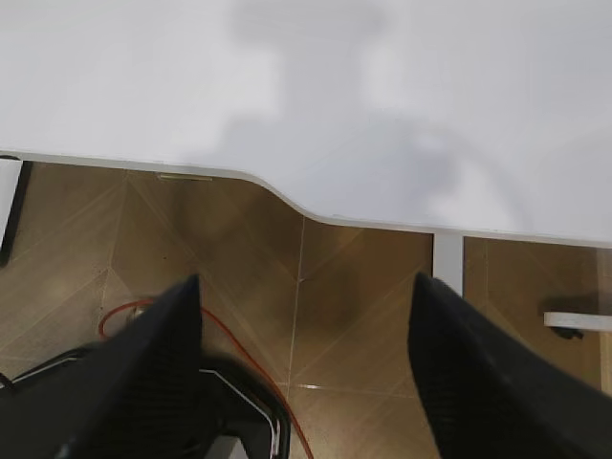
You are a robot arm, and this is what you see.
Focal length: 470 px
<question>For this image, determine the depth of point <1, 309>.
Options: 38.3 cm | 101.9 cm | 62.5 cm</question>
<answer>101.9 cm</answer>
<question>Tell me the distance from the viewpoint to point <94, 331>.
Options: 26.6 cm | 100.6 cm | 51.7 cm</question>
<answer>100.6 cm</answer>
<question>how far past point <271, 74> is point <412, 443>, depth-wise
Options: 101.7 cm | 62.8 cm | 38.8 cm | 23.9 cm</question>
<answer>62.8 cm</answer>
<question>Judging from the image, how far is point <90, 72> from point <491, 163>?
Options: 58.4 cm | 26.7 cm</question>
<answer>26.7 cm</answer>
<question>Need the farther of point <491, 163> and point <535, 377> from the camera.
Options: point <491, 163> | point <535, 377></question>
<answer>point <491, 163></answer>
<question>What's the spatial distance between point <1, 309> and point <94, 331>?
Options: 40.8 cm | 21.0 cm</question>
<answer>21.0 cm</answer>
